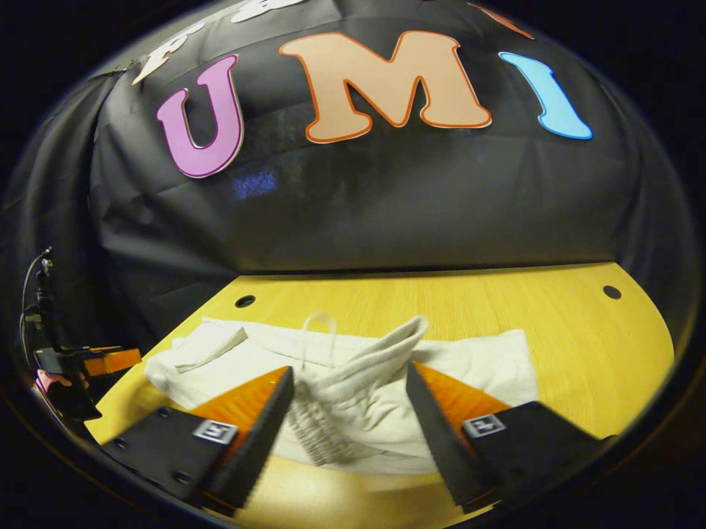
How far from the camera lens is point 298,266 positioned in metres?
0.521

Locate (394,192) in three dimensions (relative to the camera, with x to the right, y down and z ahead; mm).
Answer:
(72, -141, 389)

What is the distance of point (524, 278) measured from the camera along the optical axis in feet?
1.374

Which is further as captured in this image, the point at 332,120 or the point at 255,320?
the point at 255,320

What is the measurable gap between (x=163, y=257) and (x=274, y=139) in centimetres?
46.8

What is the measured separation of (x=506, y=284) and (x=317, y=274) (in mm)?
430

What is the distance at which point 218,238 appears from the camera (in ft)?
1.620

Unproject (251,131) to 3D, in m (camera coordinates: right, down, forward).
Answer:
(-0.187, -0.285, 0.345)

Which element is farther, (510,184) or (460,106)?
(510,184)

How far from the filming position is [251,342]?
0.341 metres

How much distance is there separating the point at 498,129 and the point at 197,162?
58.3 cm

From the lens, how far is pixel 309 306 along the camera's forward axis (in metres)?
0.451

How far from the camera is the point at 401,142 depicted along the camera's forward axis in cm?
33.9

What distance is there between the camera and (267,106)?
0.319 m

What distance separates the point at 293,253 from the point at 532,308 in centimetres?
49.5

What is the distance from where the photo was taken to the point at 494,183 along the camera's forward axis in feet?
1.111

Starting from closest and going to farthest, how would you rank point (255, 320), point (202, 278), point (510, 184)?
point (510, 184) < point (255, 320) < point (202, 278)
